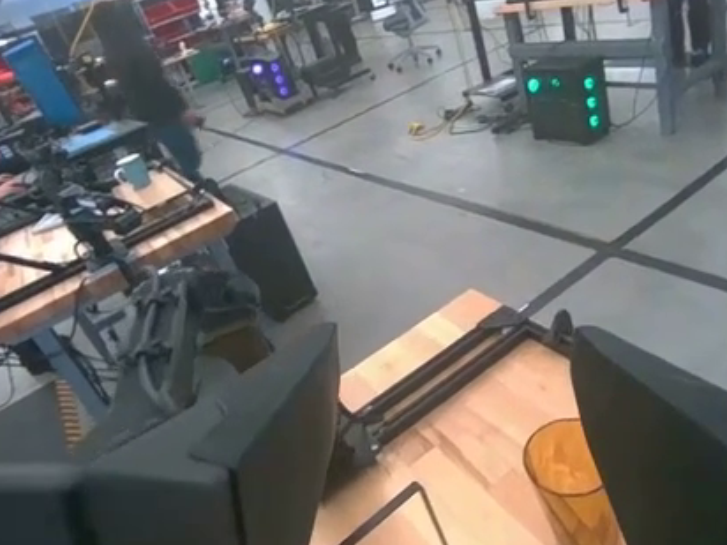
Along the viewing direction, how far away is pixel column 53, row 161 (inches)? ~96.7 in
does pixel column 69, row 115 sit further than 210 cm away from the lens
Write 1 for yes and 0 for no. 1
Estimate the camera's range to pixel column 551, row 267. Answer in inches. ~109.5 in
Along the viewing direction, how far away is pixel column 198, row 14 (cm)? ~585.3 cm
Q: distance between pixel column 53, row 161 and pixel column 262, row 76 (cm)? ~425.5 cm
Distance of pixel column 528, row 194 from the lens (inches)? ~139.9 in
